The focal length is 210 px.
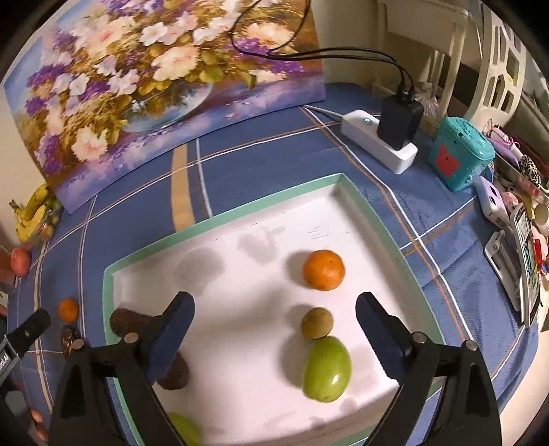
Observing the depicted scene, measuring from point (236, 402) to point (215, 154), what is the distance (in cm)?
31.0

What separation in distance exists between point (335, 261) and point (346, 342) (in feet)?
0.240

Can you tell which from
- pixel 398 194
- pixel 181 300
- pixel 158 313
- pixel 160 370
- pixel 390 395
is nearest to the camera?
pixel 160 370

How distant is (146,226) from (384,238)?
0.910ft

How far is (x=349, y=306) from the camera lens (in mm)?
173

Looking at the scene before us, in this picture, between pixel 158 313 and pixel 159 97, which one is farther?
pixel 159 97

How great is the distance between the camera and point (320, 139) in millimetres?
284

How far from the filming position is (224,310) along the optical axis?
18.4cm

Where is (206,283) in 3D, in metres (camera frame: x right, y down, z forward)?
(-0.067, 0.048, 0.198)

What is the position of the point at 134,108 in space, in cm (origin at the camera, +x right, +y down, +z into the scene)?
(-22.8, -20.8, 24.1)

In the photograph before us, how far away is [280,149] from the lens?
27.9 cm

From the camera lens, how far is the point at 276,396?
142 millimetres

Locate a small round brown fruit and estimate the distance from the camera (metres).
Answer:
(316, 323), 0.149 metres

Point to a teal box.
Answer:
[460,154]

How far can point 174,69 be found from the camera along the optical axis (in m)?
0.223

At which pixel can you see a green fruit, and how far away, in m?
[328,369], 0.120 m

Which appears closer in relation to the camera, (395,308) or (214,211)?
(395,308)

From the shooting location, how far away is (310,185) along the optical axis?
0.209 meters

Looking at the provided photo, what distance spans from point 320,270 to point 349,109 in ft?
1.072

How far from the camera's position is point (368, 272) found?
18.5cm
